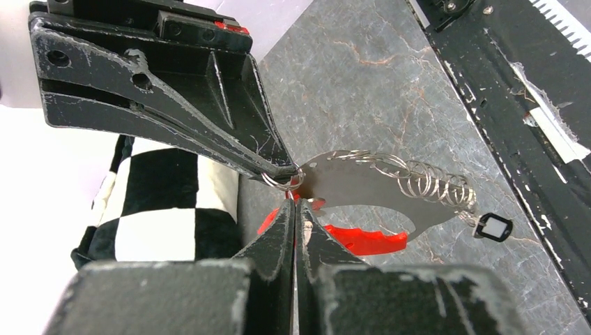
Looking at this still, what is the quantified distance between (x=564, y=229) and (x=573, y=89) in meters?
0.144

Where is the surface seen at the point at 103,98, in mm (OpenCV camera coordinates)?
(-94, -34, 143)

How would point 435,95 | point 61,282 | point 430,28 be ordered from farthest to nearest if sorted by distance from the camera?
point 61,282
point 430,28
point 435,95

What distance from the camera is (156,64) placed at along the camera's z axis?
15.4 centimetres

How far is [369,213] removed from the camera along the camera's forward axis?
459 mm

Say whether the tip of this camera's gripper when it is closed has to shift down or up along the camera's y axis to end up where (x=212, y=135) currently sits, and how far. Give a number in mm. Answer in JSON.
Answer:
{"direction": "up", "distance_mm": 35}

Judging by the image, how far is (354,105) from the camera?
0.543 m

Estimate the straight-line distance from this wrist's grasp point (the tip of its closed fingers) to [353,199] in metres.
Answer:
0.043

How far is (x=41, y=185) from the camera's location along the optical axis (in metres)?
0.646

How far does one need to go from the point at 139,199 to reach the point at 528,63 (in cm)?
69.1

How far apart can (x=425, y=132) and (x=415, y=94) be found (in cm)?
6.8

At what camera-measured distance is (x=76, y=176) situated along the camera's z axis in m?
0.706

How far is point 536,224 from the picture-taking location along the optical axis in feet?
0.995

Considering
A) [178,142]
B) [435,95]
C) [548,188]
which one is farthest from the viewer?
[435,95]

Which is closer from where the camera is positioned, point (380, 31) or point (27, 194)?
point (380, 31)

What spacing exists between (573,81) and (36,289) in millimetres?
888

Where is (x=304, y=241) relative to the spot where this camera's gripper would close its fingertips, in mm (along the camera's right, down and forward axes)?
(3, 4, -56)

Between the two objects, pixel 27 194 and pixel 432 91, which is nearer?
pixel 432 91

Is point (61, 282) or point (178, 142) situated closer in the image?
point (178, 142)

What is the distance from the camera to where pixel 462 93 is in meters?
0.397

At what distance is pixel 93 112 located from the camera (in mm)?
145

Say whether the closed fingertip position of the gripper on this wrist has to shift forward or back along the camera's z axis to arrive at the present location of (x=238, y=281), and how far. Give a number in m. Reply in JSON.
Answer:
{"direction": "back", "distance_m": 0.117}

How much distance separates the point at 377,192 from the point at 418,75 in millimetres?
346

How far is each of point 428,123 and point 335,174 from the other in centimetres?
31.4

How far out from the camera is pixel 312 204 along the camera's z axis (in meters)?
0.168

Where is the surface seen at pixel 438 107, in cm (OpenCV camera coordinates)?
(19.3, -8.4, 41.8)

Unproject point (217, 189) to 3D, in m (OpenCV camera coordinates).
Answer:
(-0.184, 0.046, 0.666)
